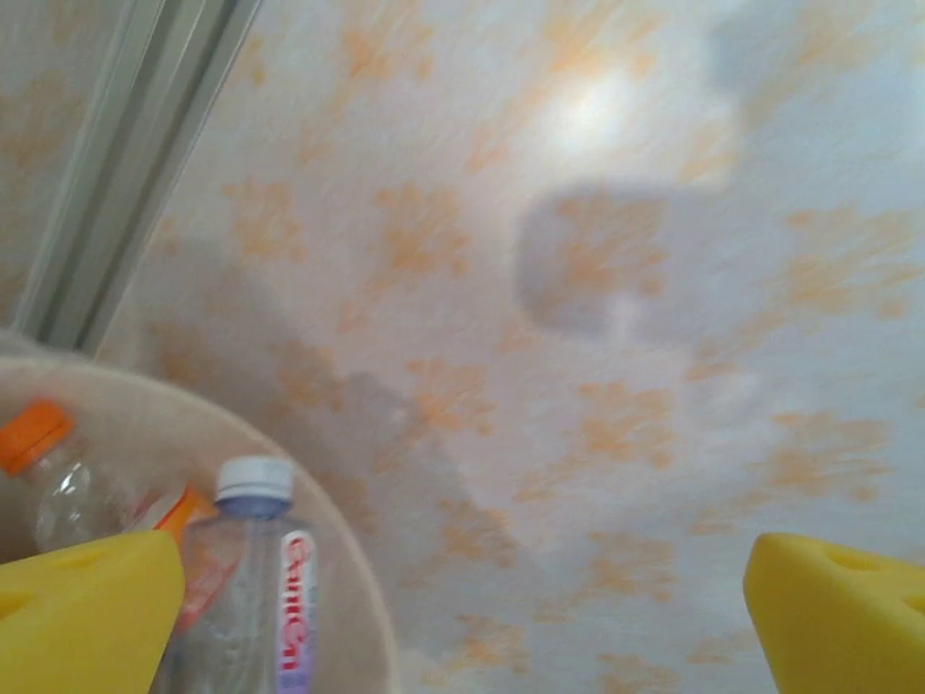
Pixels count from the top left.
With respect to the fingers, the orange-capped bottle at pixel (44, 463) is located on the left.
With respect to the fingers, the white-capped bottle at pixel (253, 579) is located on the left.
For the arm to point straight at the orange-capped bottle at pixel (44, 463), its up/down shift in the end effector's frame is 3.0 inches down.
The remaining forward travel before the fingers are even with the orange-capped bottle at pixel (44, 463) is 4.8 inches.
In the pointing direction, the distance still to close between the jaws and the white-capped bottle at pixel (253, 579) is 3.9 inches.
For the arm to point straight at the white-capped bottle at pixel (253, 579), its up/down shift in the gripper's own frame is 4.5 inches down.
